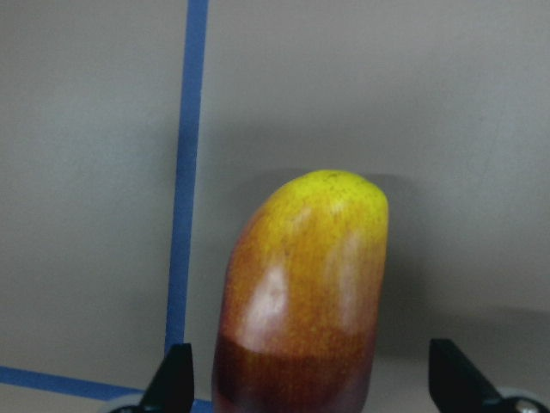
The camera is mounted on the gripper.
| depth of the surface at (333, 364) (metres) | 0.14 |
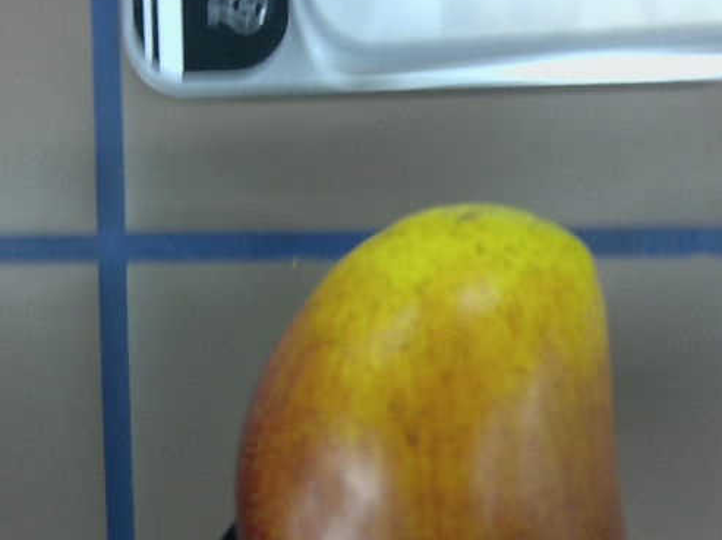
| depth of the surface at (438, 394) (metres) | 0.10 |
